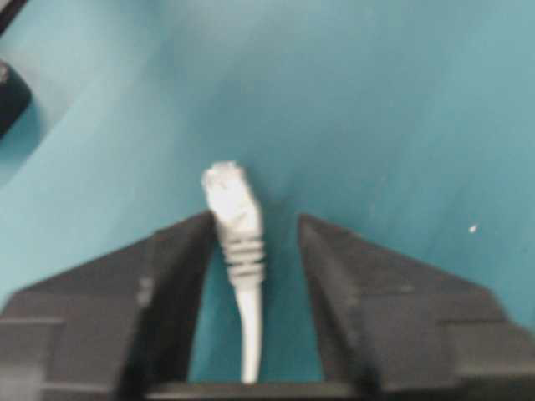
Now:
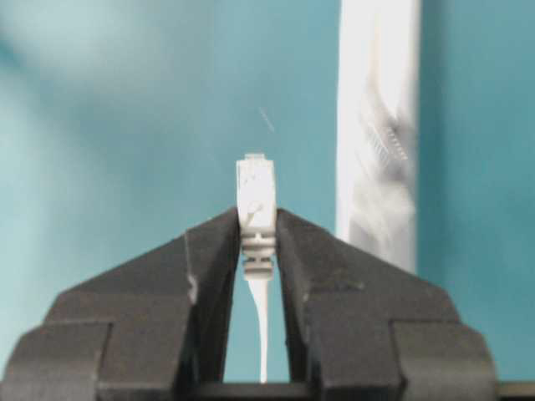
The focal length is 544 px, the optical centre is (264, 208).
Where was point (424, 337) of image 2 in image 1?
on the gripper
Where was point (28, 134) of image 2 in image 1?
[134, 128]
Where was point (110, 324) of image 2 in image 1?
on the gripper
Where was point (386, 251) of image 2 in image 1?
out of view
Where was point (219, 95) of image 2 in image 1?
[416, 195]
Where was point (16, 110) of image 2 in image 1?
[132, 87]
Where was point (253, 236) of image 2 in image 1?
moved
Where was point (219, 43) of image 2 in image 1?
[439, 125]
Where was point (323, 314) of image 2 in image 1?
on the gripper
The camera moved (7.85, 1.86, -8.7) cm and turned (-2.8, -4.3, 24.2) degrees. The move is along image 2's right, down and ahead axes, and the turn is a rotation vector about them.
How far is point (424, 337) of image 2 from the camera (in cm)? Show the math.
In image 1: it moves with the camera, so can't triangulate
Estimated depth ~ 7.5 cm
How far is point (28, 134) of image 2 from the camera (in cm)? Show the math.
In image 1: (134, 128)
Lens distortion: small
Without the rotation = (134, 128) rotated by (2.8, 4.3, -24.2) degrees = (148, 154)
Parallax in x = 148 - 28 = 120 px
Pixels from centre = 148 - 264 = -116 px
Depth = (focal length * move right - pixels from centre * move ahead) / parallax = (544 * 7.85 - (-116) * (-8.7)) / 120 = (4270.4 - 1009.2) / 120 = 3261.2 / 120 = 27.2 cm
